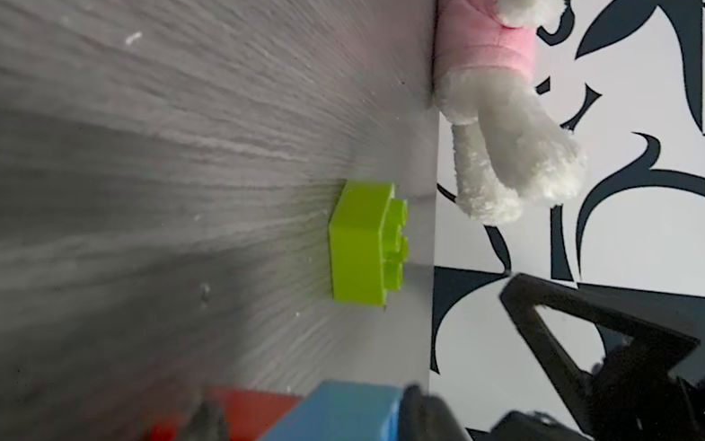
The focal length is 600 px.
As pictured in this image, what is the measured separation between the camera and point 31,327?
7.6 centimetres

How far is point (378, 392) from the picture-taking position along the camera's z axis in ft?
0.417

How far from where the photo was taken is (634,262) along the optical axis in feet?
2.285

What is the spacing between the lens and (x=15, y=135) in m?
0.068

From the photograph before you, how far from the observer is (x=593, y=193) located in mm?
700

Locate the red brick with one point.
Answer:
(249, 410)

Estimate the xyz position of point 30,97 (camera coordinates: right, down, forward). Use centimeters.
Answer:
(-3.9, -1.4, 6.9)

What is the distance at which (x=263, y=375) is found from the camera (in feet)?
0.552

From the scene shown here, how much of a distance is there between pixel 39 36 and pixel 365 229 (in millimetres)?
158

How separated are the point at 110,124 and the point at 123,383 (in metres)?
0.039

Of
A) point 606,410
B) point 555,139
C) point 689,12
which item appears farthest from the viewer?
point 689,12

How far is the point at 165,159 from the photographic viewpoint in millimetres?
104

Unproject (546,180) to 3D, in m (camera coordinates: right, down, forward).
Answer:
(0.148, -0.033, 0.481)

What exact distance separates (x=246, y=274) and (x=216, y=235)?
0.074 feet

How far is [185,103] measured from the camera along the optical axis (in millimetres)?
108

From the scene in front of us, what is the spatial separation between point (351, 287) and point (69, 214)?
16.3cm

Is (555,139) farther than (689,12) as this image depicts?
No

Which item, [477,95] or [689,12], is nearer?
[477,95]
